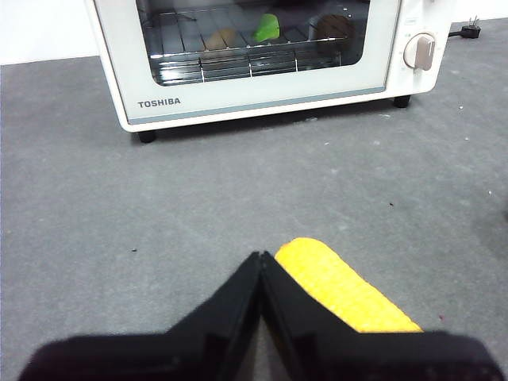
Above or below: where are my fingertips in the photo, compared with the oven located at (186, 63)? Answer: below
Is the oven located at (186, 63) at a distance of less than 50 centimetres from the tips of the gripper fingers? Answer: yes
